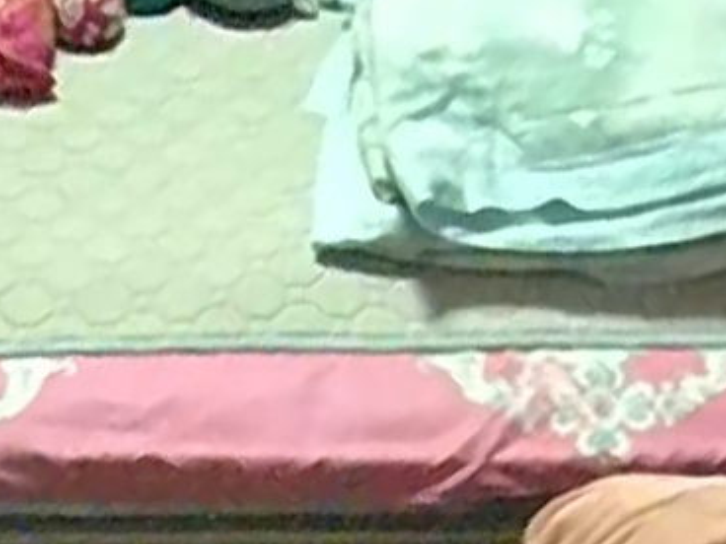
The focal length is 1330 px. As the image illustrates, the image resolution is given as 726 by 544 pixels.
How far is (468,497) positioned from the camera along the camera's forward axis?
1181 millimetres

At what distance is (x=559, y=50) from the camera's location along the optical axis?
1.27 m

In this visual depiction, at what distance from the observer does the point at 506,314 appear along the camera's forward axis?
1234mm

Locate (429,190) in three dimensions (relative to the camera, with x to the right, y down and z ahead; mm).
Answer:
(55, -71, 1201)

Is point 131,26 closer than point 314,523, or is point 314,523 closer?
point 314,523

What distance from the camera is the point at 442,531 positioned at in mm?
1233

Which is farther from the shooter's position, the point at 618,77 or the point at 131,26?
the point at 131,26

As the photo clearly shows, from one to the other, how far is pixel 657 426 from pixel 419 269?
0.25 metres

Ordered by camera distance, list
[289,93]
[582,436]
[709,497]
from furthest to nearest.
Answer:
[289,93] > [582,436] > [709,497]

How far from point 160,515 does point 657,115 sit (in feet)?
1.88

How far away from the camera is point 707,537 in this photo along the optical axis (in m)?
0.96

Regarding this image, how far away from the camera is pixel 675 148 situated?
123.3cm

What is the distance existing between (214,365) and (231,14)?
1.611 feet

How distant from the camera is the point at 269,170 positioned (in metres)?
1.36

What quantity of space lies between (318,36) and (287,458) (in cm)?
54.8

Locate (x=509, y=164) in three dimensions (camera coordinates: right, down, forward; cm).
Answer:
(12.9, -9.5, 124.5)

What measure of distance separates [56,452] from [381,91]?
45.5 cm

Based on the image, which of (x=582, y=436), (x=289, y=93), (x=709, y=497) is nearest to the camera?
(x=709, y=497)

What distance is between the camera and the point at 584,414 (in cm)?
118.6

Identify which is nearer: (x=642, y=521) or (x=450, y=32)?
(x=642, y=521)

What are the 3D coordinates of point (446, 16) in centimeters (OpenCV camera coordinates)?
(7.4, -23.6, 128.6)

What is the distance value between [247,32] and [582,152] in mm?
439

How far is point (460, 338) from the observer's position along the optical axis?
48.34 inches
